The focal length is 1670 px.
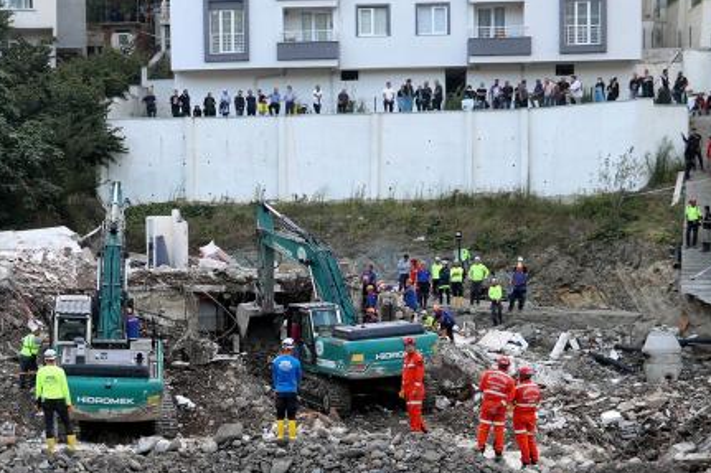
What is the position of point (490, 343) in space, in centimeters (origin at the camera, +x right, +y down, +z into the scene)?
(262, 209, 3275)

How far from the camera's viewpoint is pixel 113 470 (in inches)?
755

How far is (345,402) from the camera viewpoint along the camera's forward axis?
27332 mm

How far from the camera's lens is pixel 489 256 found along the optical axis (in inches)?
1655

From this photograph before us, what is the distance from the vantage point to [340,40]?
49470mm

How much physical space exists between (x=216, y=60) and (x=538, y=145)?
1054 centimetres

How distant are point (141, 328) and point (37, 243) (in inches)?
159

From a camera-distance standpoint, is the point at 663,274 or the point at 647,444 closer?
the point at 647,444

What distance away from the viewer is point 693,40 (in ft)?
165

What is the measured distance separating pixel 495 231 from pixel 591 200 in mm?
2501

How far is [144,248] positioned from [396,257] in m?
6.41

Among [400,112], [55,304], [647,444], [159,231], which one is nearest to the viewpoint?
[647,444]

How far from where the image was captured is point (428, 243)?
42453 millimetres

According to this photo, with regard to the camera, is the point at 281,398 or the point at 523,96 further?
the point at 523,96

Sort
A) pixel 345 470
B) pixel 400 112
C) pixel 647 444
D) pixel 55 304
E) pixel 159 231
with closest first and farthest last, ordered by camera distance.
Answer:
pixel 345 470, pixel 647 444, pixel 55 304, pixel 159 231, pixel 400 112

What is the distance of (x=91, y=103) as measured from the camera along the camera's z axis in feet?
146

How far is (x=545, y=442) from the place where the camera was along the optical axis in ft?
78.7

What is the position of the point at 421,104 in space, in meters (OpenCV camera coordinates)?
(1.78, -3.57, 45.94)

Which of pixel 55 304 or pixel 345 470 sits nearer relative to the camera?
pixel 345 470

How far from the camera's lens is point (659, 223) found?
134ft

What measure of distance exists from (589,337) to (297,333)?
7.01 meters

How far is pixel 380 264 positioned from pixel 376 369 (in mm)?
15057

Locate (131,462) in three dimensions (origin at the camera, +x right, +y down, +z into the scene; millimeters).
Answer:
(-2632, 2655, 19466)
